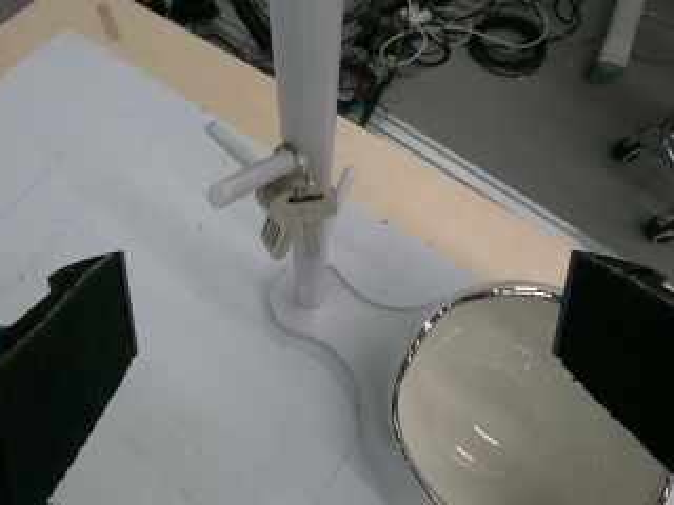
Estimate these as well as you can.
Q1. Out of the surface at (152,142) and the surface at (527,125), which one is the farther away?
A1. the surface at (527,125)

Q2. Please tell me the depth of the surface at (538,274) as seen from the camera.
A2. roughly 14.2 inches

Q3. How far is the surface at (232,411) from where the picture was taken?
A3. roughly 12.1 inches

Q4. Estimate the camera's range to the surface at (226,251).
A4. roughly 14.0 inches

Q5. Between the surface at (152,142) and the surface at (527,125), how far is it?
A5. roughly 47.3 inches

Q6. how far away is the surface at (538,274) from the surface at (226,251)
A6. roughly 9.4 inches

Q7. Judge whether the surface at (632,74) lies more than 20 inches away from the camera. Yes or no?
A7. yes

